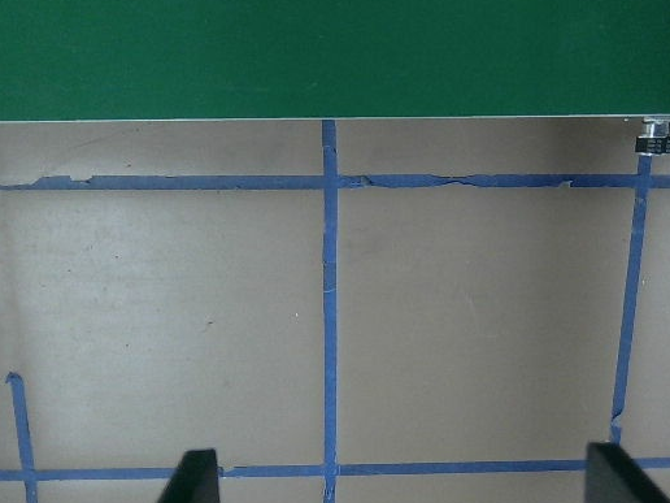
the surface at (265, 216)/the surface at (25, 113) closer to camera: surface at (25, 113)
